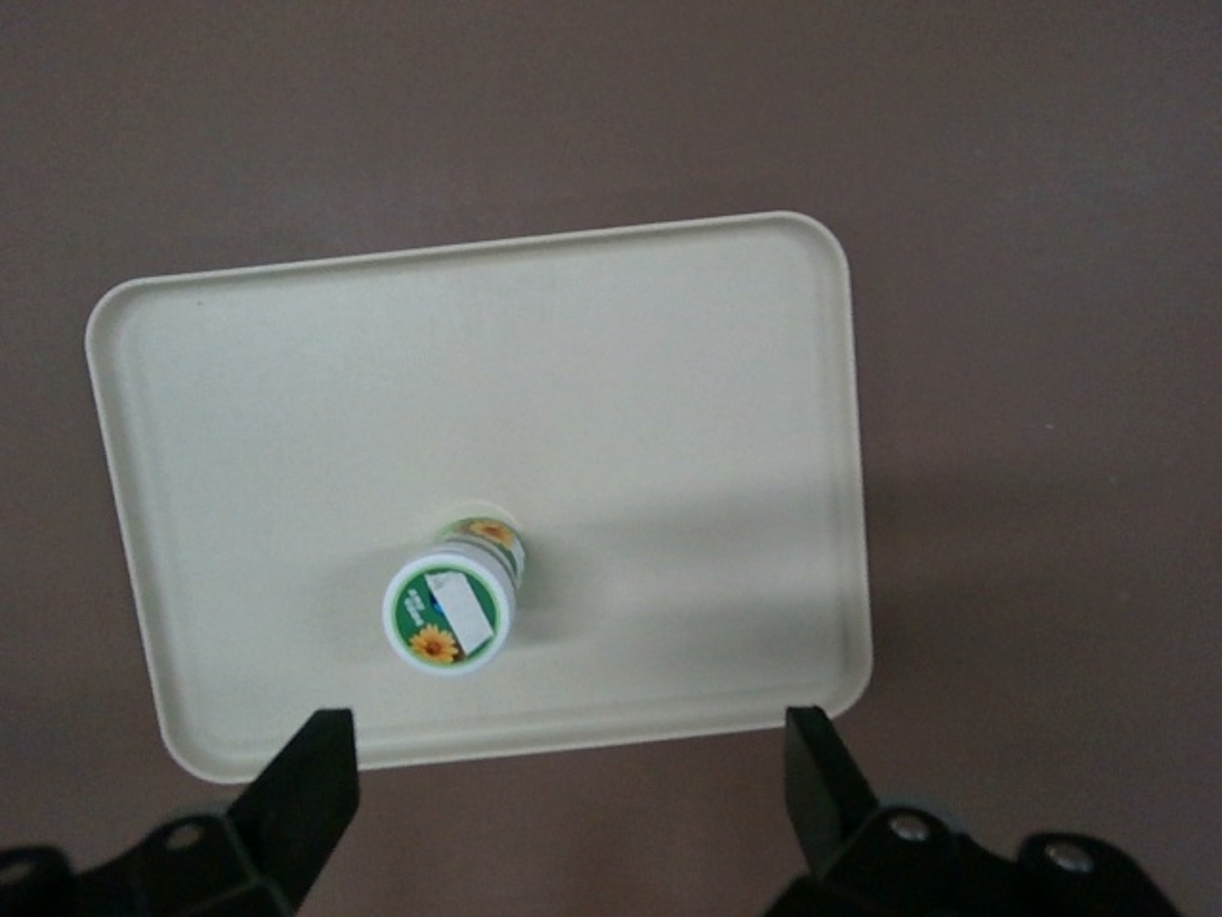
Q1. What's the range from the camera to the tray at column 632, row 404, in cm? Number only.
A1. 38.1

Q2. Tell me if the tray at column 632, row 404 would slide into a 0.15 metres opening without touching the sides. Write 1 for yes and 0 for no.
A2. 0

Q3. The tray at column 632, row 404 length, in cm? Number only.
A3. 38.7

